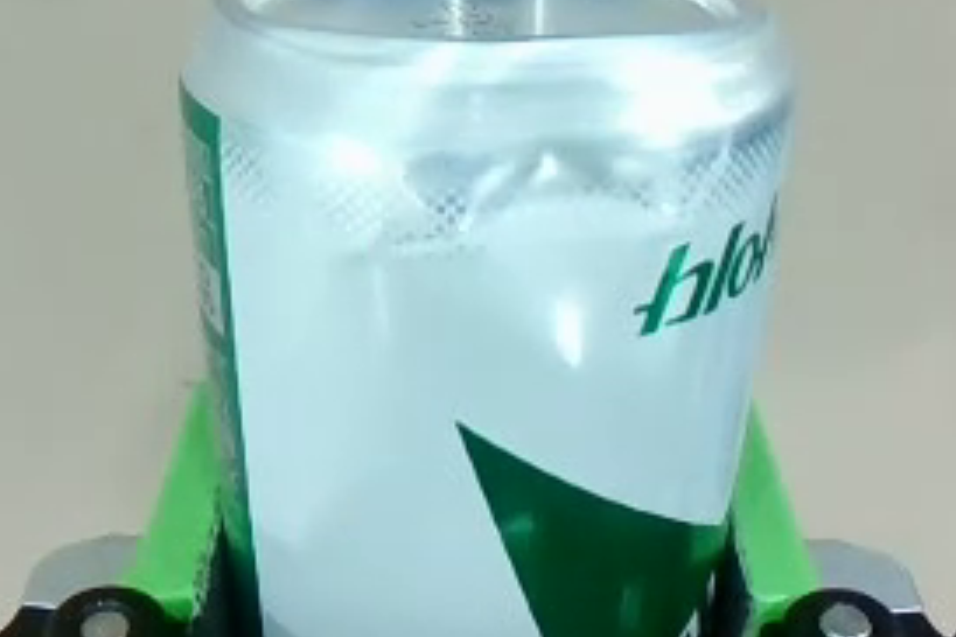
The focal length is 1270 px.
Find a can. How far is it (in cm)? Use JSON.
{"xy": [485, 152], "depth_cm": 9.0}
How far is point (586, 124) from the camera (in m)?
0.091
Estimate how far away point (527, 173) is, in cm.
9.1
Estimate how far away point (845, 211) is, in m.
0.339
